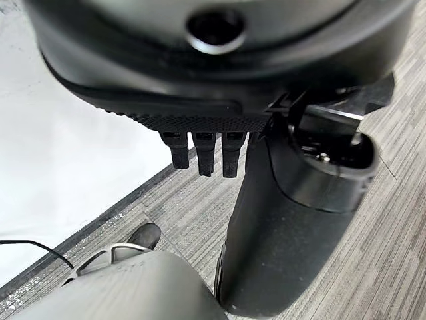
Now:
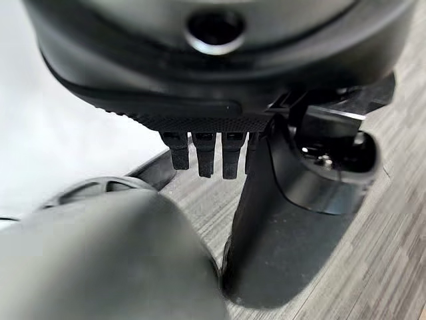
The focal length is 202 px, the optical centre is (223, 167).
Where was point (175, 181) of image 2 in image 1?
[180, 194]
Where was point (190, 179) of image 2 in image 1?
[196, 192]
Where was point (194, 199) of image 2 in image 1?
[200, 211]
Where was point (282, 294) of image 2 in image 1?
on the gripper
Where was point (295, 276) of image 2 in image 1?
on the gripper
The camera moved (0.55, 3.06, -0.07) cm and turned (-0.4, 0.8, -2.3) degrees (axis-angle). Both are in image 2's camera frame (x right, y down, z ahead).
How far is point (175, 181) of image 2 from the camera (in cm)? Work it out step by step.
In image 1: (180, 194)
Lens distortion: small
Corrected for the turn = (180, 194) rotated by (0.4, -0.8, 2.3) degrees = (176, 191)
Shift in y = 191 - 181 = 10 px
Pixels from centre = 191 - 167 = 24 px
Depth = (focal length · move down - pixels from centre · move ahead) / shift = (202 · 3.06 - 24 · (-0.07)) / 10 = (618.12 - (-1.68)) / 10 = 619.8 / 10 = 62.0 cm
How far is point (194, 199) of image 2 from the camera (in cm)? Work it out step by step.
In image 1: (200, 211)
Lens distortion: small
Corrected for the turn = (200, 211) rotated by (0.4, -0.8, 2.3) degrees = (195, 209)
Shift in y = 209 - 199 = 10 px
Pixels from centre = 209 - 167 = 42 px
Depth = (focal length · move down - pixels from centre · move ahead) / shift = (202 · 3.06 - 42 · (-0.07)) / 10 = (618.12 - (-2.94)) / 10 = 621.06 / 10 = 62.1 cm
